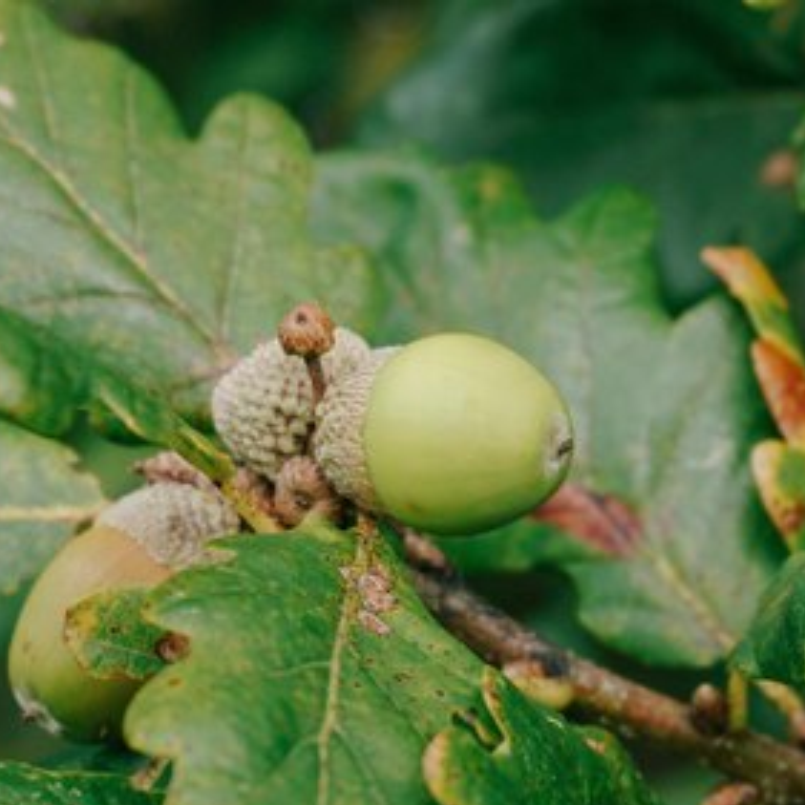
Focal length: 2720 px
sensor-to-brown branch distance ... 29cm
camera distance difference the spot at (677,10) vs the spot at (81,282) ... 9cm
lens-to-acorn cluster at (307,459) distance ... 27cm
camera range to the spot at (396,752) ... 24cm
camera depth of the spot at (319,471) ... 27cm
